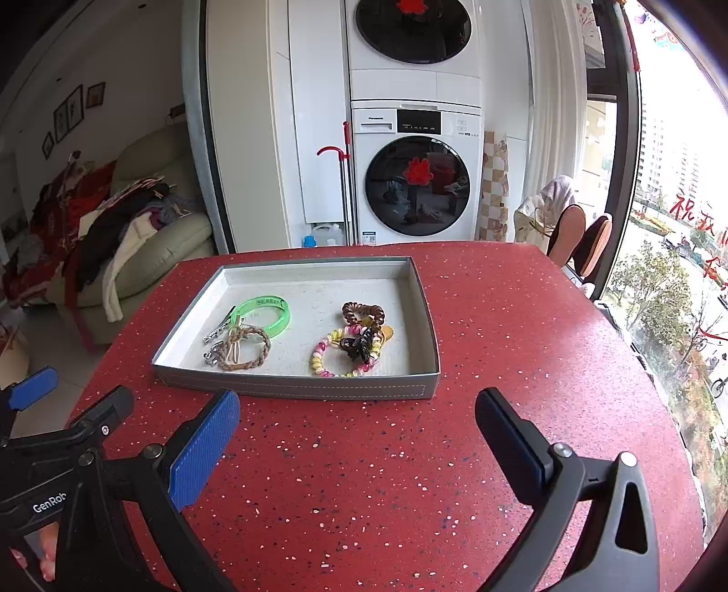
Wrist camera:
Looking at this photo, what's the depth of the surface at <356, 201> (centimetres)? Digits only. 123.6
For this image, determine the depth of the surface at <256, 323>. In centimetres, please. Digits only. 33.4
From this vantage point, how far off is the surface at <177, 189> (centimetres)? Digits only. 112.4
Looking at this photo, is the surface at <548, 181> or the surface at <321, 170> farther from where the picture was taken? surface at <321, 170>
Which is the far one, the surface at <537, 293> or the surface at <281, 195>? surface at <281, 195>
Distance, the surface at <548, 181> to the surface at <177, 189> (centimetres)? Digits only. 176.8
